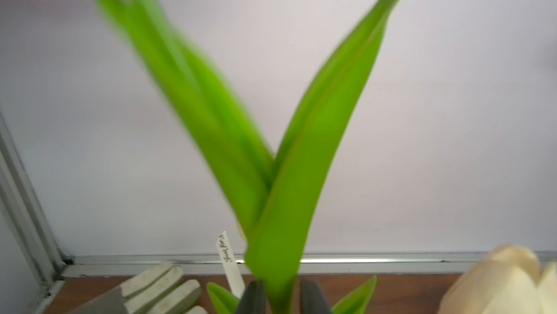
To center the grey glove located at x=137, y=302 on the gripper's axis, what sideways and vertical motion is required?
Left: 20.3 centimeters, down: 30.1 centimeters.

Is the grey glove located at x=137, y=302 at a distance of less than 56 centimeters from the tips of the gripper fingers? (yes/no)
Yes.

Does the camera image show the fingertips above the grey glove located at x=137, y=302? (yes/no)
Yes.

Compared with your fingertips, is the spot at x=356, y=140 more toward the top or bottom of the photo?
Top.

